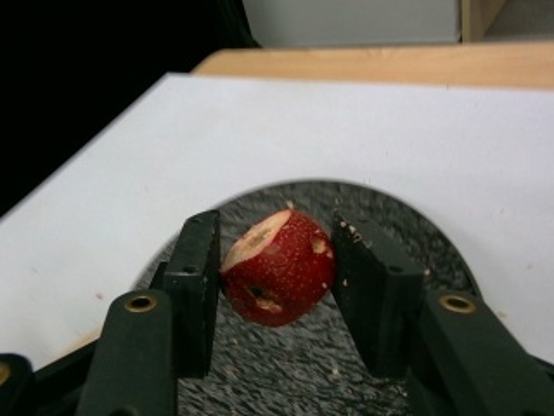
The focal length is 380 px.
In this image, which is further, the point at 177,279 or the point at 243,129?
the point at 243,129

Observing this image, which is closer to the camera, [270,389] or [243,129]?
[270,389]

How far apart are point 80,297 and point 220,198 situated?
144 millimetres

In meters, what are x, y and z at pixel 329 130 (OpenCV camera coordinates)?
(0.045, -0.067, 0.331)

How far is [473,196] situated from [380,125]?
0.329 feet

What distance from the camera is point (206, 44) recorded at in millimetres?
1092

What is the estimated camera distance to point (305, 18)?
139.9 cm

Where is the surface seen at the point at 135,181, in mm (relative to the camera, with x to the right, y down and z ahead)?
(-150, -29, 389)

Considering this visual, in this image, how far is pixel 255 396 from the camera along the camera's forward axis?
7.61 inches

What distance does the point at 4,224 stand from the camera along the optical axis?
43.2cm

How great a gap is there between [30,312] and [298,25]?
140.2 cm

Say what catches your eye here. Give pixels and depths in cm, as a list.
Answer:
- plate [272, 368]: 20.0 cm

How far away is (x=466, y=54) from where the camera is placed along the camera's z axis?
0.36 m

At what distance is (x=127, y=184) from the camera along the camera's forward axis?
390 mm

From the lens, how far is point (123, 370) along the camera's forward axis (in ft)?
0.16

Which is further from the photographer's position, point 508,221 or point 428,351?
point 508,221

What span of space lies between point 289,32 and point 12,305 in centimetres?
141.2

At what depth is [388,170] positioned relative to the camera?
278 mm
